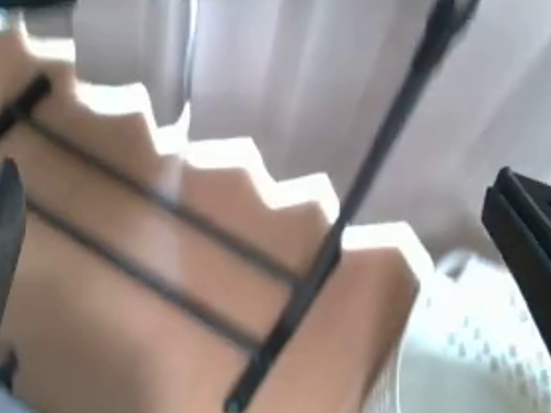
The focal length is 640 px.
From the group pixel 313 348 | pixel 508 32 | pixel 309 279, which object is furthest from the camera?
pixel 313 348

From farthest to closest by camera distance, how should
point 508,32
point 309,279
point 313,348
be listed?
1. point 313,348
2. point 309,279
3. point 508,32

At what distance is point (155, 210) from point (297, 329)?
0.39 metres

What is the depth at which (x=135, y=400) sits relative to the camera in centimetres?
114.0

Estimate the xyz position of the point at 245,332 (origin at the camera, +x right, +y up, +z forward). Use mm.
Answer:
(-61, -245, 1236)

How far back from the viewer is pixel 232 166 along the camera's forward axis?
4.705ft

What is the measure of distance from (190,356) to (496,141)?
0.66m

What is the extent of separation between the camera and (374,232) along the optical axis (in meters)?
1.38

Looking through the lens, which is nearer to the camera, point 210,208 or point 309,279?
point 309,279

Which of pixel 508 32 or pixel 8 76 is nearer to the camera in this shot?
pixel 508 32

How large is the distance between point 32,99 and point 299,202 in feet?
2.13

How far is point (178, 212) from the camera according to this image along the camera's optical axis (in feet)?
4.39

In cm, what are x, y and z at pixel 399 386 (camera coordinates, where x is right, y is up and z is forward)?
(17.2, -25.3, 91.1)

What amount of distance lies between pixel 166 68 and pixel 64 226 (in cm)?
38.5

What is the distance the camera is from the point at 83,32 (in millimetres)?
1295

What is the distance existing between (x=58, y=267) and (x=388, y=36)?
0.75 metres

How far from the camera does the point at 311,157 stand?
1309 mm

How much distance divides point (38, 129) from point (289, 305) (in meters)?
0.69

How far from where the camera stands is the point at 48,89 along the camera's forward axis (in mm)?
1443

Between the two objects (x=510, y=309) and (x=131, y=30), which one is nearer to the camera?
(x=510, y=309)

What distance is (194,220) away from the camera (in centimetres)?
133.5

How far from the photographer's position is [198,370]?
3.894 feet

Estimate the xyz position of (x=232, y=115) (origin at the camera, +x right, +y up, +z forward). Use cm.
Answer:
(-9.4, 18.9, 132.1)
